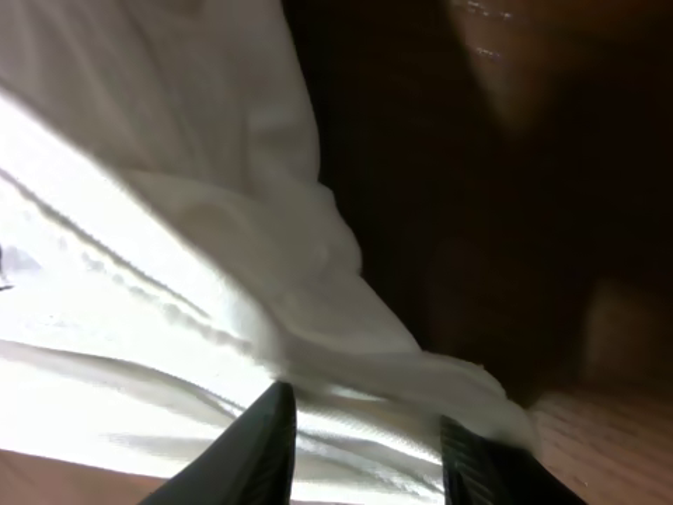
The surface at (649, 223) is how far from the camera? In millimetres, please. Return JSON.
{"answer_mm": 69}
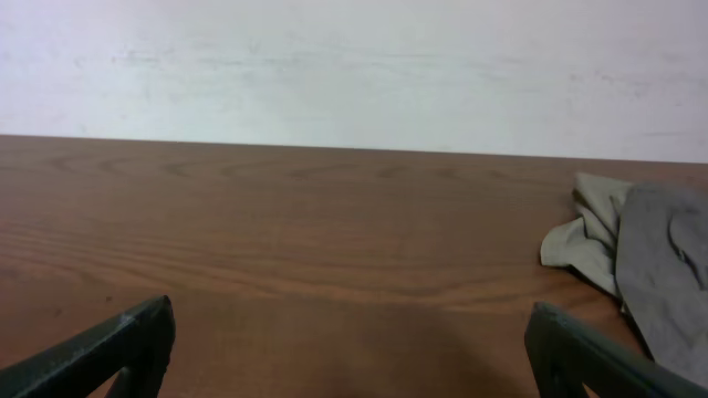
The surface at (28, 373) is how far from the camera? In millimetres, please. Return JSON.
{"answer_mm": 59}
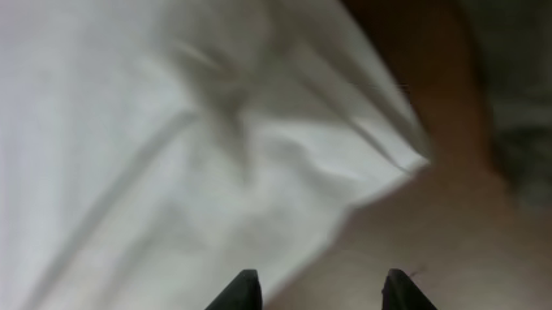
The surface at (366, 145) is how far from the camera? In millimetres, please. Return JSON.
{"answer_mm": 163}
